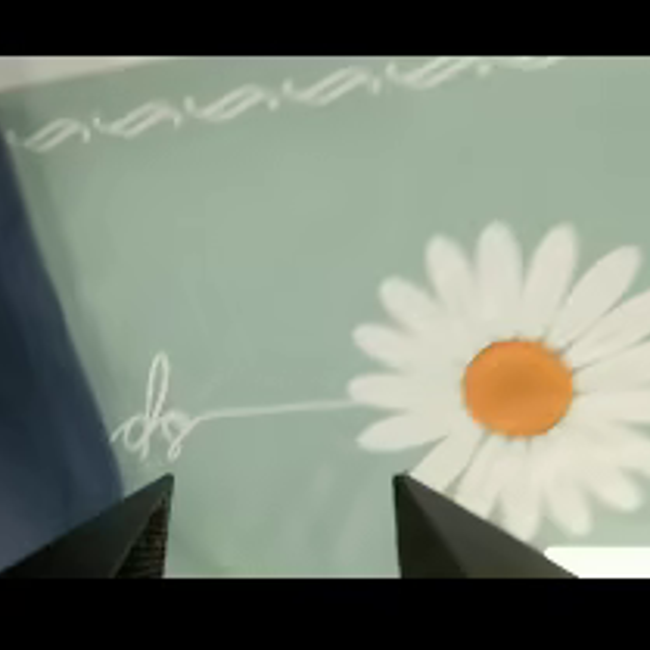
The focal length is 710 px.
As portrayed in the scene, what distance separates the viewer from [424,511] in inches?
6.61

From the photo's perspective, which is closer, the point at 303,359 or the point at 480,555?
the point at 480,555

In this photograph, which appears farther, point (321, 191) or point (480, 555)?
point (321, 191)

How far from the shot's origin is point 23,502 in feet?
0.970

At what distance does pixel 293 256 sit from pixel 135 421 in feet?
0.309

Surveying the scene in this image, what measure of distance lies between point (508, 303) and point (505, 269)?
12 millimetres

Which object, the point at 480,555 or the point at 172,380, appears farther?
the point at 172,380

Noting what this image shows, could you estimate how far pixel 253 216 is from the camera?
0.858ft

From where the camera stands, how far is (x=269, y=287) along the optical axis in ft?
0.872

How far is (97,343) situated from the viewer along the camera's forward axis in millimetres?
279

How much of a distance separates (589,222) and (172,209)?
146 mm

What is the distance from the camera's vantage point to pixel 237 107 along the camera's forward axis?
0.255 meters

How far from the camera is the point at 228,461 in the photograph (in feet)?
0.927

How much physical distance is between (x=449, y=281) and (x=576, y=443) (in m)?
0.075

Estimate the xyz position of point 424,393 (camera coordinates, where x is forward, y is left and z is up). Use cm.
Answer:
(26.6, -3.7, -2.5)

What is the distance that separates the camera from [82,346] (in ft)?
0.918

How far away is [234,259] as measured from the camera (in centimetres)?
26.5

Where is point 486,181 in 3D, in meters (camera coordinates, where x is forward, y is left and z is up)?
(0.250, -0.055, 0.049)

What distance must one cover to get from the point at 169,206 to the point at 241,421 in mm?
87

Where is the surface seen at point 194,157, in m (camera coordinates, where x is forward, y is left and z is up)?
(0.260, 0.048, 0.061)

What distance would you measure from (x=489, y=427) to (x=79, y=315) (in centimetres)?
16.3
